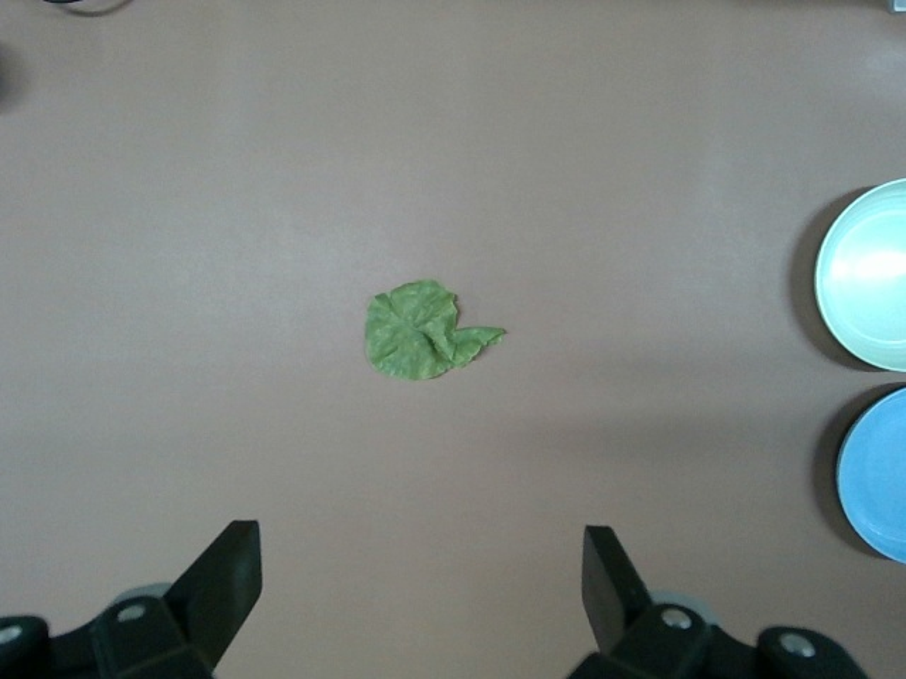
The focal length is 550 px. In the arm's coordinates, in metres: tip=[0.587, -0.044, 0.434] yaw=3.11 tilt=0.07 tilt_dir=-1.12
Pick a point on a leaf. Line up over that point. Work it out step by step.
Leaf: pixel (414, 340)
Spot straight below the gripper: (461, 390)
Error right in the image: about -0.050 m
Error up in the image: about 0.056 m
Image right, in the arm's axes = (cos(yaw), sin(yaw)) = (cos(3.11), sin(3.11)) = (-1.000, 0.032)
Image up, in the arm's axes = (-sin(yaw), cos(yaw)) = (-0.032, -1.000)
Move = error right * image right + error up * image up = -0.050 * (-1.000, 0.032) + 0.056 * (-0.032, -1.000) = (0.048, -0.058) m
New position = tip + move = (0.587, -0.044) + (0.048, -0.058) = (0.635, -0.102) m
Distance to move = sqrt(0.048^2 + (-0.058)^2) = 0.075 m
Already lined up (within 0.02 m)? 0.075 >= 0.02, so no
